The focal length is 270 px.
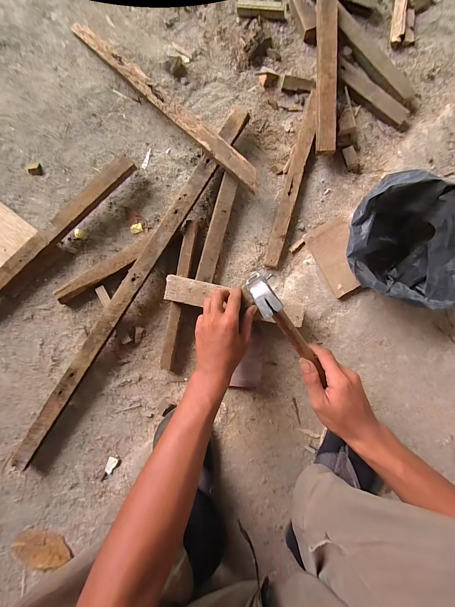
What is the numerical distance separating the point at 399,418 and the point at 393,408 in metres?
0.021

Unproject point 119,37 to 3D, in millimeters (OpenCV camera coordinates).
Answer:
(-209, -515, 518)

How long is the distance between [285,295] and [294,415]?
0.224 m

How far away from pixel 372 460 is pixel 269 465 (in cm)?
22.1

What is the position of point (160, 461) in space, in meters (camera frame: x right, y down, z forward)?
(-0.078, 0.183, 0.311)

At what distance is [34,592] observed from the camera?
0.256 m

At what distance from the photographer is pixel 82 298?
1.696 ft

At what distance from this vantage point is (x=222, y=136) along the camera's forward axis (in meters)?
0.483

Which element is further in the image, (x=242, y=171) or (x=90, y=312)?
(x=90, y=312)

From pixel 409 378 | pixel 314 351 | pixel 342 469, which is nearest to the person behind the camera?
pixel 314 351

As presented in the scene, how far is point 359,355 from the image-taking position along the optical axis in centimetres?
49.5

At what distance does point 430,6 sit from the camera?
19.50 inches

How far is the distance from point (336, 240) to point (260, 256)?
0.139m

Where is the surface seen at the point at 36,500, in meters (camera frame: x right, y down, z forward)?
(-0.370, 0.382, 0.520)

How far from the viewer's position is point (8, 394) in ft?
1.706

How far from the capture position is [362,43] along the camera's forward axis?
1.593 ft

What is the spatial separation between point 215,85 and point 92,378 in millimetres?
613

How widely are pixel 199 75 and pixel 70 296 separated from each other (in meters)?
0.491

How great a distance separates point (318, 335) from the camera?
0.499m

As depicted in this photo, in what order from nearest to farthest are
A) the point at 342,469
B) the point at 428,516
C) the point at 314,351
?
1. the point at 428,516
2. the point at 314,351
3. the point at 342,469

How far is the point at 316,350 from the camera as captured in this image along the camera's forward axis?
37.3 centimetres

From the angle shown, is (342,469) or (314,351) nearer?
(314,351)
